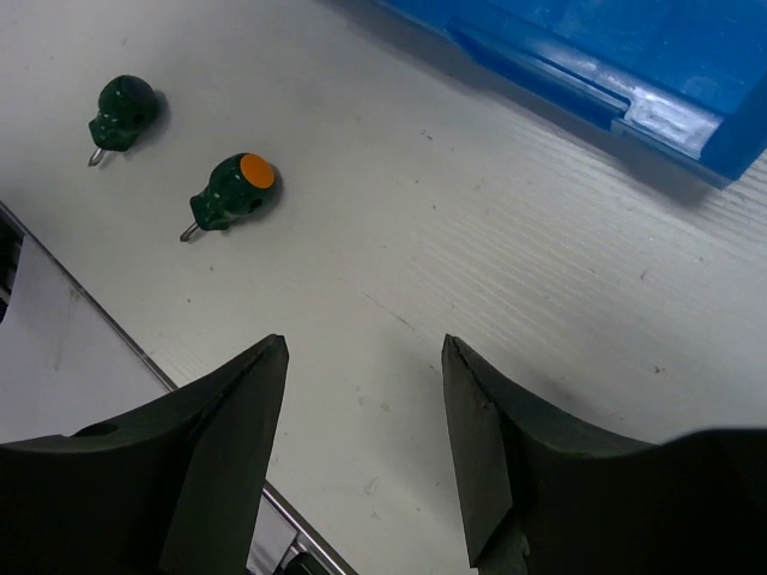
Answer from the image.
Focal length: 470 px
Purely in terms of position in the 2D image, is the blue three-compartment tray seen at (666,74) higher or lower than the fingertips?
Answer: higher
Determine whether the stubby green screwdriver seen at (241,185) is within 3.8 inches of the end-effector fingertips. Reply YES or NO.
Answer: NO
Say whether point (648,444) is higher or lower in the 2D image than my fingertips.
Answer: lower
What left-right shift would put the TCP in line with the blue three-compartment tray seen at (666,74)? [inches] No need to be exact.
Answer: right by 5 inches
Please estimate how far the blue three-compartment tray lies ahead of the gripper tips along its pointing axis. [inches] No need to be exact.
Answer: 4 inches
